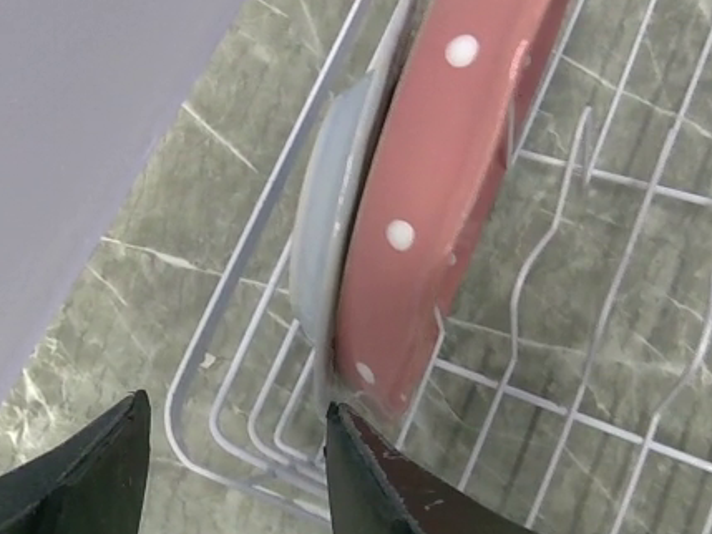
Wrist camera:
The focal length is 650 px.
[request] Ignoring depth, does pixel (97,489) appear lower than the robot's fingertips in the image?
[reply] Yes.
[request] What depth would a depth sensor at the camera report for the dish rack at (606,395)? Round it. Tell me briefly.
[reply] Close to 29cm.
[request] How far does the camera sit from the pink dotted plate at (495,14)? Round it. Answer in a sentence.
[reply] It's about 13cm away.
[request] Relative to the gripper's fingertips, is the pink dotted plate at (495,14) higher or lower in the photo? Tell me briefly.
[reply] In the photo, the pink dotted plate at (495,14) appears higher than the gripper's fingertips.
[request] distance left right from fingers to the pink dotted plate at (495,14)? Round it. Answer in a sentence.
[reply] It comes to 5cm right.
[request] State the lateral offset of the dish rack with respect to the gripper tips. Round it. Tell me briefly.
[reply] 16cm right, roughly.
